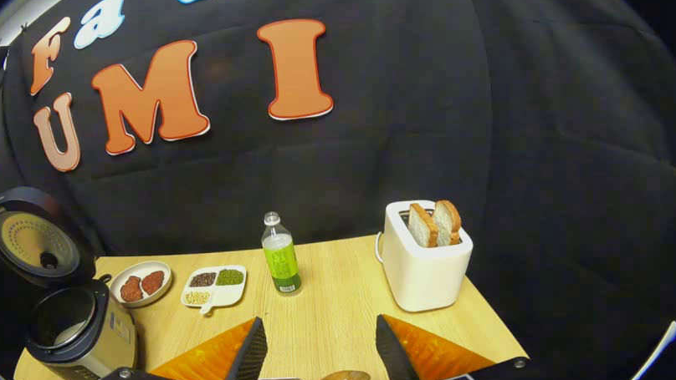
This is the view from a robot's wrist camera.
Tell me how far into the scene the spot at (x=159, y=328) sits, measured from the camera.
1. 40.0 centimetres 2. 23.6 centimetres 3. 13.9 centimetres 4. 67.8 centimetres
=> 1
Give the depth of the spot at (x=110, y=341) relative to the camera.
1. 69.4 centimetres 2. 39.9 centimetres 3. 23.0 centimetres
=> 3
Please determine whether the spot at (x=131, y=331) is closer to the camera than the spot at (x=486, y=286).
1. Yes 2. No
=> 1
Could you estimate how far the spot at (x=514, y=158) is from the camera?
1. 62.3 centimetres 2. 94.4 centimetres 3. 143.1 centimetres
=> 1
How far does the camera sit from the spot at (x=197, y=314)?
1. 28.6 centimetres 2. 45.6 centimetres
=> 2
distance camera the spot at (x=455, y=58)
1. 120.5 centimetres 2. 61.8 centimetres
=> 2
